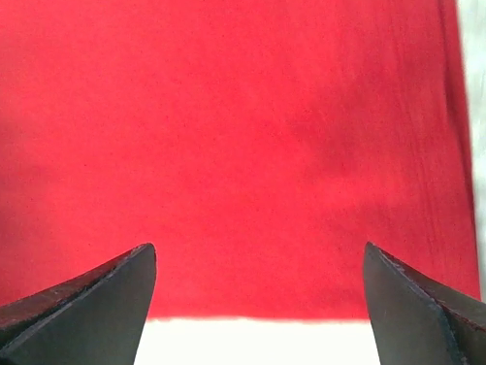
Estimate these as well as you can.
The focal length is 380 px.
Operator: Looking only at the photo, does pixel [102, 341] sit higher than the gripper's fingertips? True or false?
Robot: false
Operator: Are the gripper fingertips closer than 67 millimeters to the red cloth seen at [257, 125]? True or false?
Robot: false
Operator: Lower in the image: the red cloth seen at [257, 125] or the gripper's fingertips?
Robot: the gripper's fingertips
